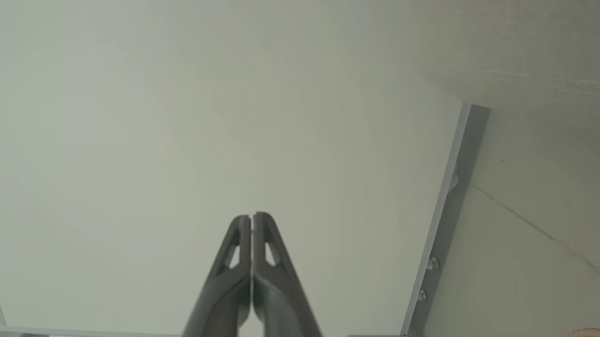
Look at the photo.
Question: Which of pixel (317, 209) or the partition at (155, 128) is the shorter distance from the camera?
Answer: The partition at (155, 128).

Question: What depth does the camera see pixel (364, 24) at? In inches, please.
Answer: About 26.3 inches.

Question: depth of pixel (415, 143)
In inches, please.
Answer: About 30.1 inches.

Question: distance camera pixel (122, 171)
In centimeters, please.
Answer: About 68.7 centimeters.

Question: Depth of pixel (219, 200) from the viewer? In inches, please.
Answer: About 29.3 inches.

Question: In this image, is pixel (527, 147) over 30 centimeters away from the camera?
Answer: Yes.

